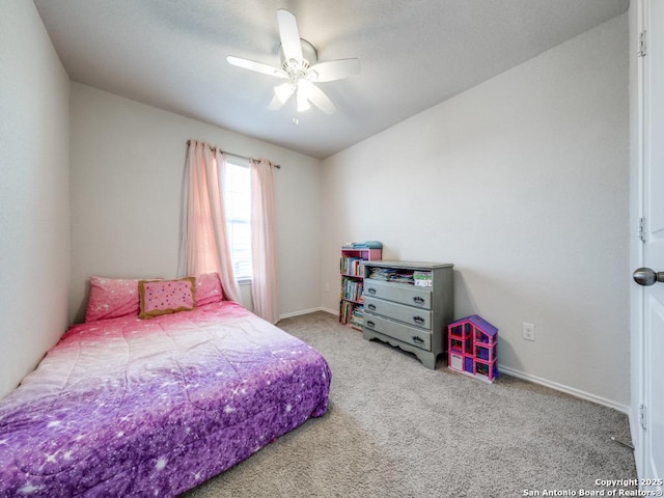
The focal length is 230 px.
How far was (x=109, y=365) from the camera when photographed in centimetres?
128

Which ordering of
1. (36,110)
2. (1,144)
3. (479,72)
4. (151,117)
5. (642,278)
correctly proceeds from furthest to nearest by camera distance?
(151,117) > (479,72) > (36,110) > (1,144) > (642,278)

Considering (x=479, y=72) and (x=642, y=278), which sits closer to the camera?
(x=642, y=278)

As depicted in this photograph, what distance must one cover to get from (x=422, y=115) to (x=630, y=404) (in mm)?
2734

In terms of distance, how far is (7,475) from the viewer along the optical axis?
2.30 ft

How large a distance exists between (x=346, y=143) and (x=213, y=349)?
2.91 metres

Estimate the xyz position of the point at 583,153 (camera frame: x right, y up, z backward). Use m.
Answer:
(1.72, 0.65, -1.59)

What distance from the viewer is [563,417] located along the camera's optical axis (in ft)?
4.63

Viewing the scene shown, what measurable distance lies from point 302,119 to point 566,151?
7.68 ft

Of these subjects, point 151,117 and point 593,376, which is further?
point 151,117

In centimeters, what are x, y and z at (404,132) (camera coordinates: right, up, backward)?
(83, 134, -266)

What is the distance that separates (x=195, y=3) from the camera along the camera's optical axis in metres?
1.38

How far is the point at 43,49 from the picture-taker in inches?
59.6

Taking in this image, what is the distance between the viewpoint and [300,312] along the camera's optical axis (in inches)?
141

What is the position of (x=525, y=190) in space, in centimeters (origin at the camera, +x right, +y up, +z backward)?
(152, 46, -182)

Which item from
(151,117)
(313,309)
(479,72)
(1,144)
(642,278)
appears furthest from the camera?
(313,309)

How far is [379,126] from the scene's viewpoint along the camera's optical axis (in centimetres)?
277

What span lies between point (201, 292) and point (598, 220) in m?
3.36

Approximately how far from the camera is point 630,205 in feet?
4.53

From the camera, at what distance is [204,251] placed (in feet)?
8.87

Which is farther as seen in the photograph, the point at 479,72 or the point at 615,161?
the point at 479,72

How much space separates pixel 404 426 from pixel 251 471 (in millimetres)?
848

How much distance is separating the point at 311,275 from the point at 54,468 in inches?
120
